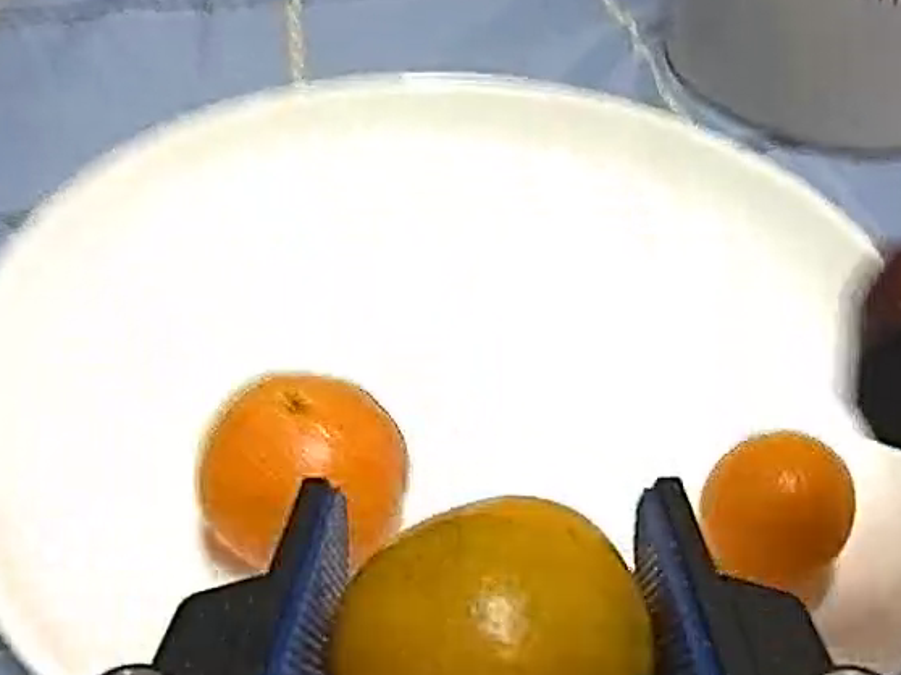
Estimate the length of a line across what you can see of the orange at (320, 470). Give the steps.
True span: about 4.5 cm
Opposite edges: (197, 470), (407, 470)
Span in pixels = 407 - 197 = 210 px
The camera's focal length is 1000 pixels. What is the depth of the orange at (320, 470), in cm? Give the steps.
Depth = focal length * true span / span in pixels = 1000 * 4.5 / 210 = 21.4 cm
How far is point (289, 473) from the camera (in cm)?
19.6
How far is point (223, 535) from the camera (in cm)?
20.0
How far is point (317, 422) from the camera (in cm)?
20.3
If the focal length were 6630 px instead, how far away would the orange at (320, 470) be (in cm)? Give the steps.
Depth = focal length * true span / span in pixels = 6630 * 4.5 / 210 = 142.1 cm
